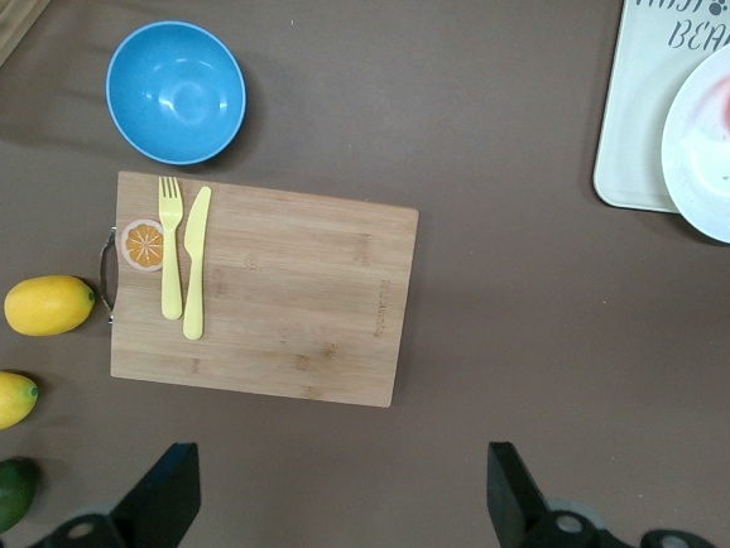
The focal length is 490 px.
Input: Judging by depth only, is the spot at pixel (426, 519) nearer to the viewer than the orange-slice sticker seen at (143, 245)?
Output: No
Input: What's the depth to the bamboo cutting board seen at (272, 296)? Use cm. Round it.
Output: Around 56 cm
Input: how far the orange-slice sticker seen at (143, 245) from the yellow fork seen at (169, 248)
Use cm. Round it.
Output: Around 3 cm
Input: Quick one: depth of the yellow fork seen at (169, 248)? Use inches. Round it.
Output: Around 21 in
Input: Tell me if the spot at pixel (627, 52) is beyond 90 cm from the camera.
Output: No
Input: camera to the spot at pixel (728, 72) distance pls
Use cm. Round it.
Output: Around 53 cm
